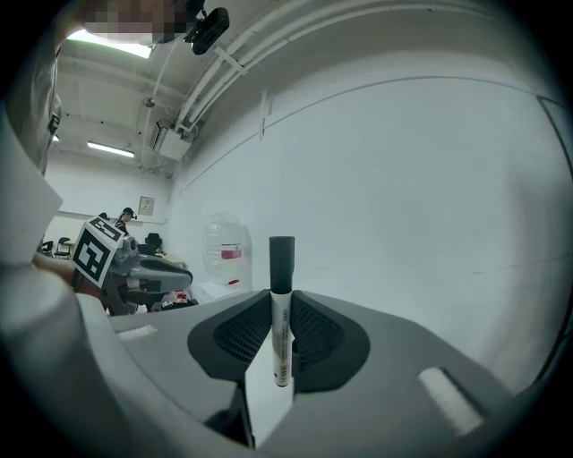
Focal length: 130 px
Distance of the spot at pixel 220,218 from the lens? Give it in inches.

33.3 in.

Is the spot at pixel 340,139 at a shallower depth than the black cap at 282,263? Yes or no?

No.

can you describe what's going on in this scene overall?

a fisheye view looks out over a gripper holding an upright marker with a dark cap, with a big pale wall filling the right side. on the left there's a hand-held device with a black and white square tag on it, and a large clear jug stands near the wall. further back, there's a person in a dark cap, and lights and pipes run along the ceiling.

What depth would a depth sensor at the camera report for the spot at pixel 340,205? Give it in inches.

24.3 in.

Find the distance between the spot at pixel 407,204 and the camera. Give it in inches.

17.4 in.

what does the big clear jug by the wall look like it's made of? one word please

plastic

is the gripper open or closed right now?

it's closed around the marker.

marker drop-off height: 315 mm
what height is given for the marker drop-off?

315 mm

